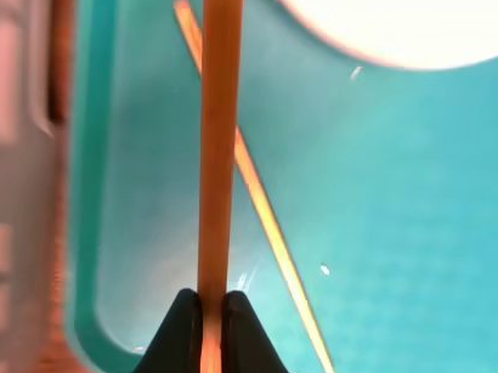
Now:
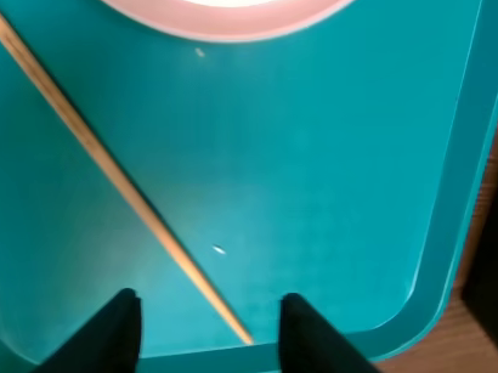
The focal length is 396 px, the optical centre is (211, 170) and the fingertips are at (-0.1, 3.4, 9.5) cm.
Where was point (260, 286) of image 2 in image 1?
[354, 317]
